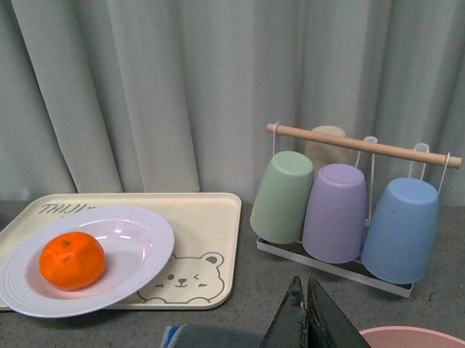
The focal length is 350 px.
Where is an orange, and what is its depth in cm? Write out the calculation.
Pixel: (74, 258)
Endpoints: (72, 231), (72, 289)
Apparent size = 289 - 231 = 58 px
Real size ≈ 7.5 cm
Depth = focal length · real size / apparent size = 350 · 7.5 / 58 = 45.3 cm
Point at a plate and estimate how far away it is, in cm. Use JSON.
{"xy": [136, 237], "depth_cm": 54.5}
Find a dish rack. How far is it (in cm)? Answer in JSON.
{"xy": [352, 271], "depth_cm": 47.4}
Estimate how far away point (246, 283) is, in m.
0.477
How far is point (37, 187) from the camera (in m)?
0.654
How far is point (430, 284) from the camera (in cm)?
47.2
